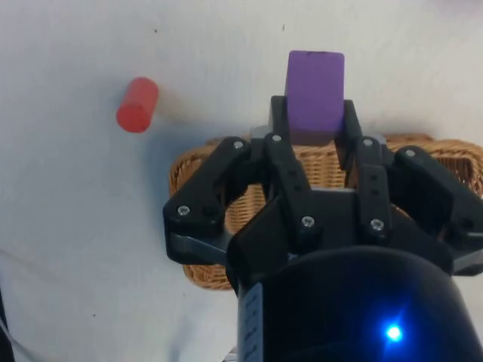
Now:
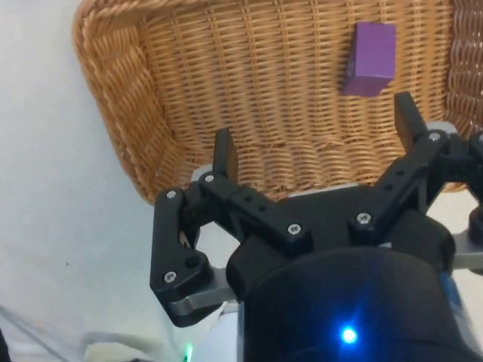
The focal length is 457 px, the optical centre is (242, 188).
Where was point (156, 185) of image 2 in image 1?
[199, 270]
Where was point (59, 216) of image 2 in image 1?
[99, 278]
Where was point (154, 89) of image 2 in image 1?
hidden
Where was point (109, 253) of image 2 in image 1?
[134, 308]
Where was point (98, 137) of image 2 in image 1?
[149, 223]
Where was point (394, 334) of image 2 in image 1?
on the gripper
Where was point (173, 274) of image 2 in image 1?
moved
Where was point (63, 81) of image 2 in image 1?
[132, 182]
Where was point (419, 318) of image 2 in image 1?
on the gripper
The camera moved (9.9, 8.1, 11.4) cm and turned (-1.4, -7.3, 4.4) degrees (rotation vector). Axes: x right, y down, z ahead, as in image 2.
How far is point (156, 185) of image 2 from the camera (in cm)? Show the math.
Match in image 1: (199, 270)
Lens distortion: small
With the camera's turn undone = (199, 270) rotated by (1.4, 7.3, -4.4) degrees = (263, 259)
Disparity in x = 263 - 156 = 107 px
Pixels from centre = 263 - 242 = 21 px
Depth = (focal length × move right - pixels from centre × move ahead) / disparity = (457 × 9.9 - 21 × 11.4) / 107 = (4524.3 - 239.4) / 107 = 4284.9 / 107 = 40.0 cm
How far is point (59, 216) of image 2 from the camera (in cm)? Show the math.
Match in image 1: (99, 278)
Lens distortion: small
With the camera's turn undone = (99, 278) rotated by (1.4, 7.3, -4.4) degrees = (168, 272)
Disparity in x = 168 - 59 = 109 px
Pixels from centre = 168 - 242 = -74 px
Depth = (focal length × move right - pixels from centre × move ahead) / disparity = (457 × 9.9 - (-74) × 11.4) / 109 = (4524.3 - (-843.6)) / 109 = 5367.9 / 109 = 49.2 cm
